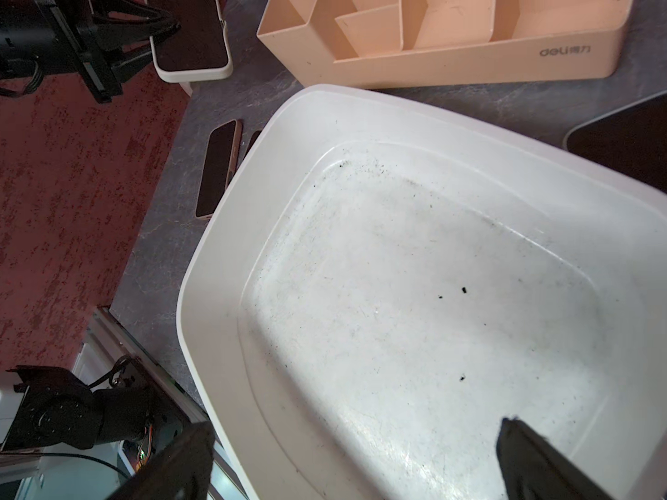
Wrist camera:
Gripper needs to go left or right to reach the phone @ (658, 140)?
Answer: Right.
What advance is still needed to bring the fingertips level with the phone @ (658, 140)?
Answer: Roughly 15.3 centimeters.
